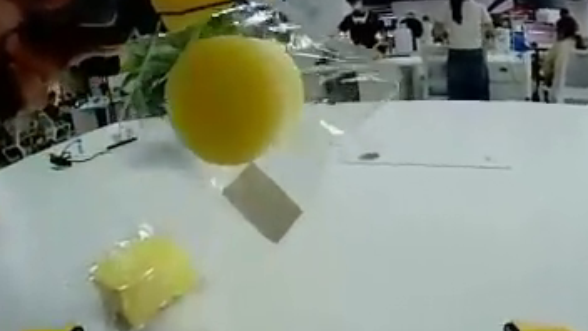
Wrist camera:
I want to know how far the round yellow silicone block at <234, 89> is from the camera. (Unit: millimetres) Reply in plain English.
The distance between the lens and the round yellow silicone block at <234, 89> is 181 mm.
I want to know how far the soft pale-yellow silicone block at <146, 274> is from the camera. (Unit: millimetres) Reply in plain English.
The distance between the lens and the soft pale-yellow silicone block at <146, 274> is 288 mm.
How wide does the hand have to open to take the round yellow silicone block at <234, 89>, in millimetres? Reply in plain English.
The width of the round yellow silicone block at <234, 89> is 77 mm.
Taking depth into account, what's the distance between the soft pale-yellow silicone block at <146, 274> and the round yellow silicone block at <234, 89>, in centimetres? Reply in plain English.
A straight line from the soft pale-yellow silicone block at <146, 274> to the round yellow silicone block at <234, 89> would be 20.0 cm long.
